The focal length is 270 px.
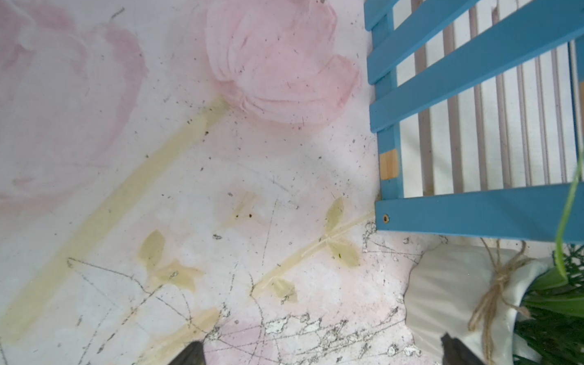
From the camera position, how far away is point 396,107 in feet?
0.593

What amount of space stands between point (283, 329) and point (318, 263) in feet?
0.148

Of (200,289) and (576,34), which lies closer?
(576,34)

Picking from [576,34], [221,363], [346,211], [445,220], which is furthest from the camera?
[346,211]

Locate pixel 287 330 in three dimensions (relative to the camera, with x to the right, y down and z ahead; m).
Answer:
(-0.002, 0.090, 0.175)

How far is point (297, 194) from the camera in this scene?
18.8cm

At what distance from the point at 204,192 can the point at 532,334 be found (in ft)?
0.701

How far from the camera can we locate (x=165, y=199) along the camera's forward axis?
16.6 centimetres

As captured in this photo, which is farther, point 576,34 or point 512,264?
point 512,264

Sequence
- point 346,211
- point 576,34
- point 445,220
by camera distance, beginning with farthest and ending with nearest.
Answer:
point 346,211
point 445,220
point 576,34

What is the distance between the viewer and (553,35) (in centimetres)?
9.5

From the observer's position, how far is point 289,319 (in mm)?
176

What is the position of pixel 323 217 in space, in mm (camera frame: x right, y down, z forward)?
(23, 23, 191)

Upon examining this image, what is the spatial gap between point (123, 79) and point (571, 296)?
0.856 ft

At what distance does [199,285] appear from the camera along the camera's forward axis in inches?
6.49

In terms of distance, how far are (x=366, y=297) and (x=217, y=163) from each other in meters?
0.136

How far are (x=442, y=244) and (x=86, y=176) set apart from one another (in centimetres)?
24.6

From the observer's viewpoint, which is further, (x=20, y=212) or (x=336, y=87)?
(x=336, y=87)

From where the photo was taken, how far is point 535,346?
0.141 m

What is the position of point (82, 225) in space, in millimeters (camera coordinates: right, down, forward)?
(-105, 21, 154)

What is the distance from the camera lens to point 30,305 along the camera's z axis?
5.68 inches

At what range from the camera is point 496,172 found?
224mm

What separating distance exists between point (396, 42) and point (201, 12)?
125 millimetres
